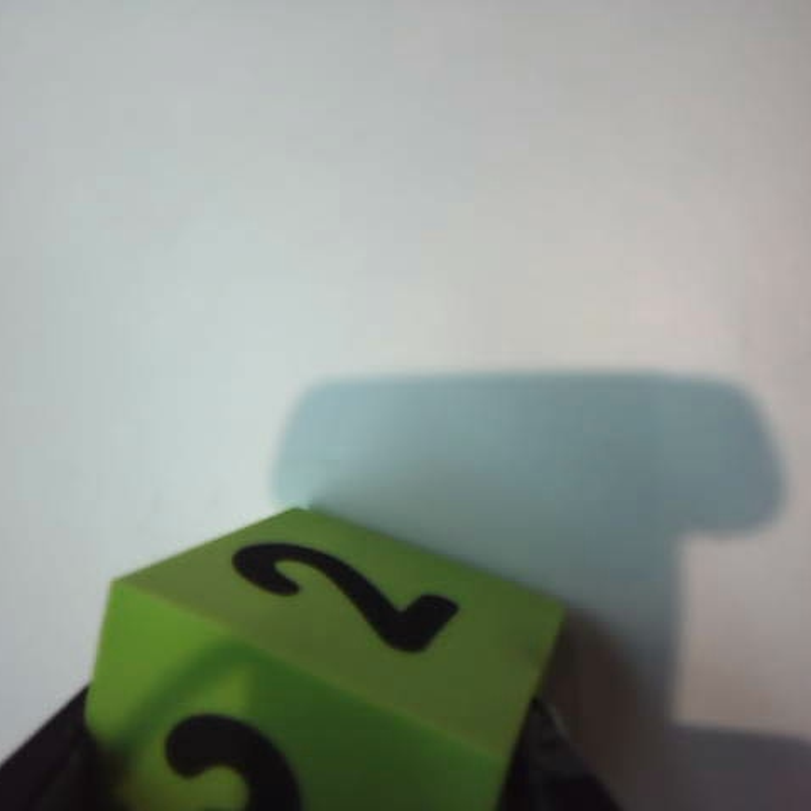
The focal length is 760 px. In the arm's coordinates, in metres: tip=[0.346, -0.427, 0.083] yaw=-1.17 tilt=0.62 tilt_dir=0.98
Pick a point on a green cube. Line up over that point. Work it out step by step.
Green cube: at (304, 663)
Where the gripper would land: (306, 714)
Gap right in the image ≈ 0.007 m
Gap up in the image ≈ 0.011 m
Image right, in the arm's axes = (cos(yaw), sin(yaw)) = (cos(-1.17), sin(-1.17)) = (0.390, -0.921)
Image up, in the arm's axes = (-sin(yaw), cos(yaw)) = (0.921, 0.390)
Move = gap right × image right + gap up × image up = 0.007 × (0.390, -0.921) + 0.011 × (0.921, 0.390) = (0.013, -0.002) m
Target = tip + move = (0.346, -0.427) + (0.013, -0.002) = (0.359, -0.429) m
Distance to move = √(0.013² + (-0.002)²) = 0.013 m
Lined up to begin with (within 0.02 m)? 0.013 < 0.02, so yes
